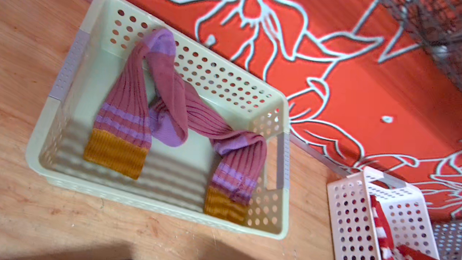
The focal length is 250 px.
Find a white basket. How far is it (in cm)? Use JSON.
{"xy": [169, 188], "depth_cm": 33.7}
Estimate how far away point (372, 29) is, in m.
0.32
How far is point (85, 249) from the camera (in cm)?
27.1
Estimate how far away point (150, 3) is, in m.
0.38
